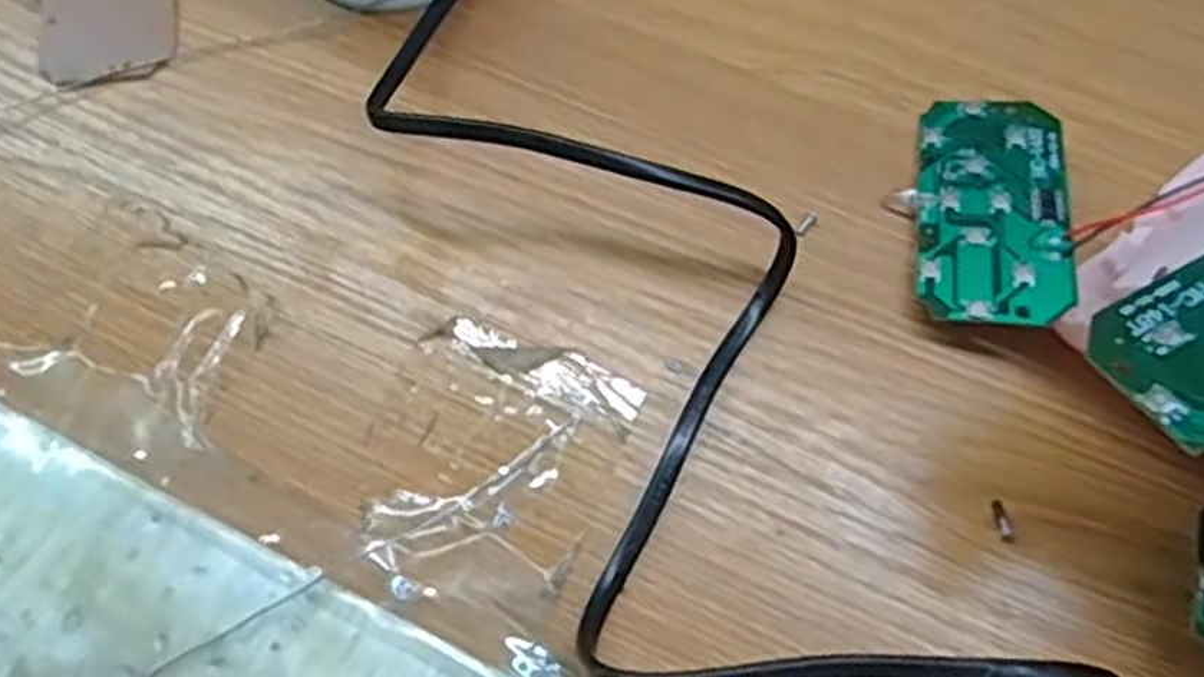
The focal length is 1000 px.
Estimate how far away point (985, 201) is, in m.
0.264
